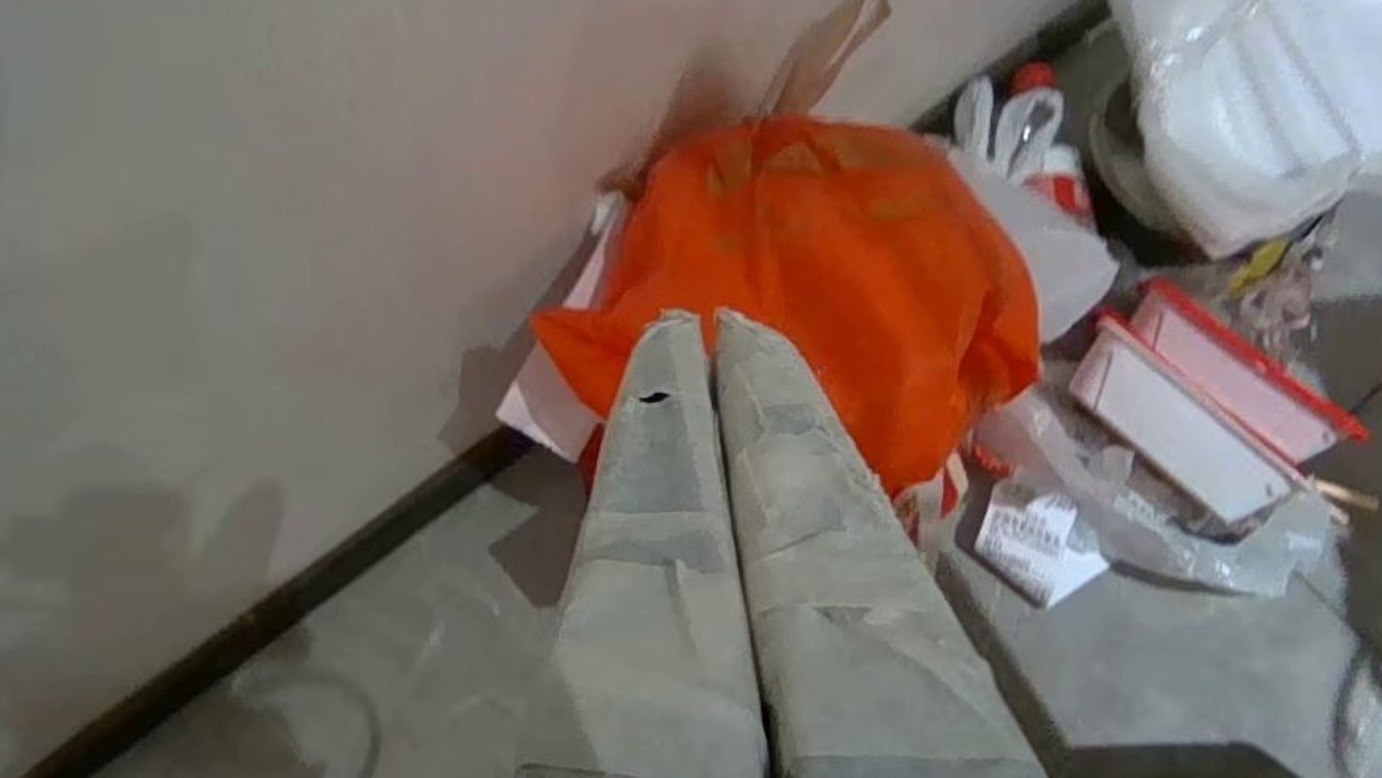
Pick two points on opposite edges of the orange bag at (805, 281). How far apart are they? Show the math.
Physical span ≈ 20.0 cm
Edges: (685, 141), (951, 451)
Span in the image = sqrt((951 - 685)^2 + (451 - 141)^2) = 408 px
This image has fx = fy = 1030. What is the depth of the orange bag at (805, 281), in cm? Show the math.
Distance = focal length * physical span / span in the image = 1030 * 20.0 / 408 = 50.5 cm
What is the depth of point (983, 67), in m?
0.826
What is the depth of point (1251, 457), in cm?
66.3
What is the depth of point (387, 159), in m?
0.420
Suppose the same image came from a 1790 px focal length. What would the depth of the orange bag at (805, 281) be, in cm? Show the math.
Distance = focal length * physical span / span in the image = 1790 * 20.0 / 408 = 87.7 cm
